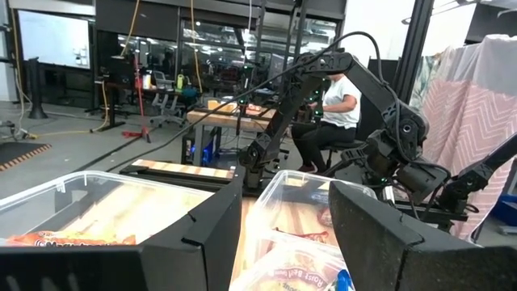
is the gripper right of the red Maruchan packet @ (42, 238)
Yes.
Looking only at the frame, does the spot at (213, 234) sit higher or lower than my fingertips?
Lower.
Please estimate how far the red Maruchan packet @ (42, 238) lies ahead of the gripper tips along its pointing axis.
0.120 m.
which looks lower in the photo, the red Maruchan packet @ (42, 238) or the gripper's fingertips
The red Maruchan packet @ (42, 238).
